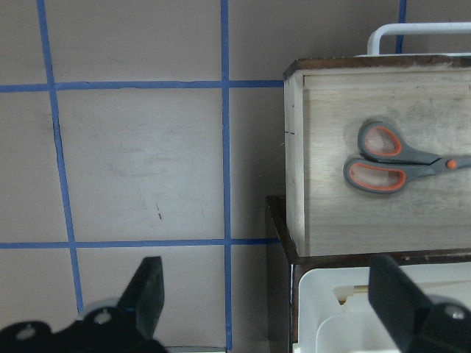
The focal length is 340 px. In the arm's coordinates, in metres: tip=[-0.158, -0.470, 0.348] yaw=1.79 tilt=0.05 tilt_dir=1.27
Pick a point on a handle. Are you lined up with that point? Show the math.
Handle: at (455, 27)
Spot straight below the gripper: (244, 148)
Gap right in the image ≈ 0.205 m
Gap up in the image ≈ 0.135 m
Image right, in the arm's axes = (cos(yaw), sin(yaw)) = (cos(1.79), sin(1.79)) = (-0.217, 0.976)
Image up, in the arm's axes = (-sin(yaw), cos(yaw)) = (-0.976, -0.217)
Move = gap right × image right + gap up × image up = 0.205 × (-0.217, 0.976) + 0.135 × (-0.976, -0.217) = (-0.176, 0.171) m
New position = tip + move = (-0.158, -0.470) + (-0.176, 0.171) = (-0.334, -0.299) m
Distance to move = √((-0.176)² + 0.171²) = 0.245 m
Lined up (within 0.02 m)? 0.245 ≥ 0.02, so no
